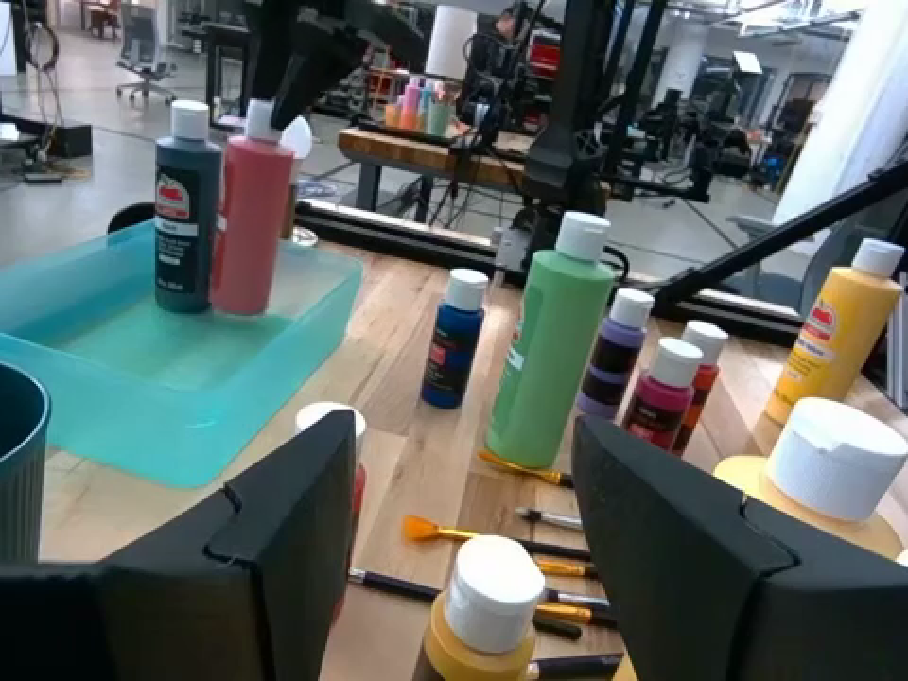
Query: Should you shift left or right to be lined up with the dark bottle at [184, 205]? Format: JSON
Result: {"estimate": "left"}
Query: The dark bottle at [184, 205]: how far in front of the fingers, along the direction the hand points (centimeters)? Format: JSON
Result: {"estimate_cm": 39.3}
